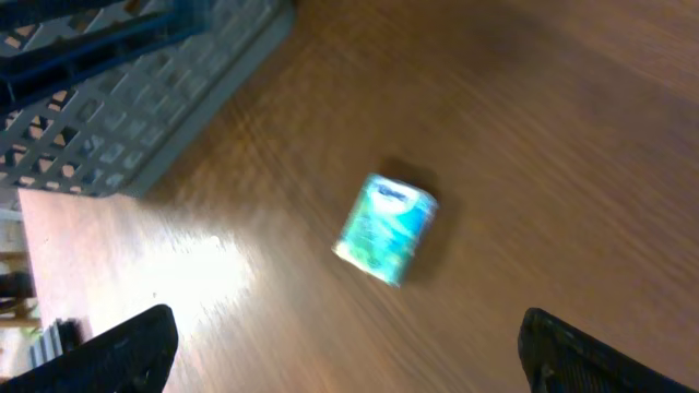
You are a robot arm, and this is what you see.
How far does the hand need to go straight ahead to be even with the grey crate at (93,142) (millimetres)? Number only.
268
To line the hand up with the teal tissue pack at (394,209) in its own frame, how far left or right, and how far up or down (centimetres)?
right 3.7 / down 5.5
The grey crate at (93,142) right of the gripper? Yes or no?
no
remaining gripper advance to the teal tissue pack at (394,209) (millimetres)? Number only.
178
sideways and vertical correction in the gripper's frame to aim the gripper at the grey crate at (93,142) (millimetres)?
left 255 / down 27
